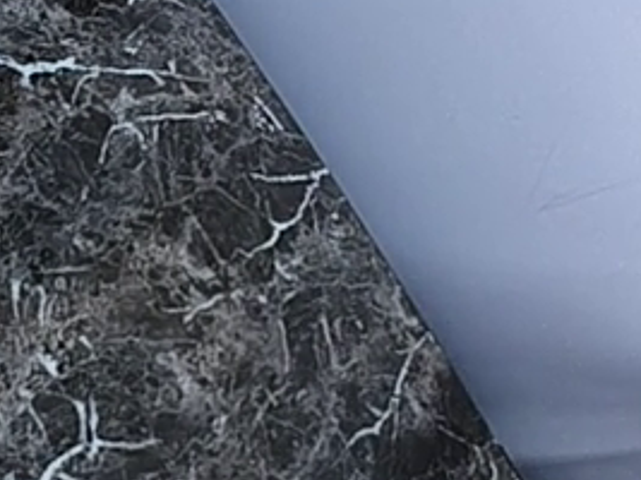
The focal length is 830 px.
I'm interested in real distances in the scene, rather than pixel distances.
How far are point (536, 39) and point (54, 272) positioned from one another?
0.48 meters

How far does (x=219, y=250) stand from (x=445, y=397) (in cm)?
26.4

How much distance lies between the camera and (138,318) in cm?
48.0

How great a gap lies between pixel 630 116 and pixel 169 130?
1.307 ft

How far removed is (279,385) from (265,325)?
0.148 ft

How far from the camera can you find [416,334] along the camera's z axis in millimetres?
727

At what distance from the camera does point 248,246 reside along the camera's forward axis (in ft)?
1.98

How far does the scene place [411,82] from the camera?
77.4 centimetres

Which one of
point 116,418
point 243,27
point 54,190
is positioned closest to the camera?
point 116,418

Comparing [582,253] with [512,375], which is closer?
[582,253]

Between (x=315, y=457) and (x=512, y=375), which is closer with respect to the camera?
(x=315, y=457)

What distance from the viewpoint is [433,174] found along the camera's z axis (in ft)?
2.59

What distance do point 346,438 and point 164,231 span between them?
19.6 centimetres

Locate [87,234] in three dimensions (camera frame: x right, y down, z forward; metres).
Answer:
(-0.140, -0.004, 0.483)

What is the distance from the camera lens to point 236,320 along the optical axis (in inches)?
21.71

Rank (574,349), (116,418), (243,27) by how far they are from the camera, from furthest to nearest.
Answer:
1. (243,27)
2. (574,349)
3. (116,418)

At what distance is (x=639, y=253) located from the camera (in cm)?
72.0

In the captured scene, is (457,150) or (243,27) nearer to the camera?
(457,150)

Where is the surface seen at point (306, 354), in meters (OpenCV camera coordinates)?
(-0.010, 0.082, 0.592)

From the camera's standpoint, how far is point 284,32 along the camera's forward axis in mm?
816

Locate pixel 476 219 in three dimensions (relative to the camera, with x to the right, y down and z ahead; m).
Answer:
(0.149, -0.020, 0.780)

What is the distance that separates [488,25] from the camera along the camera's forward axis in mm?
728

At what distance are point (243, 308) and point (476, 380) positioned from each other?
348mm
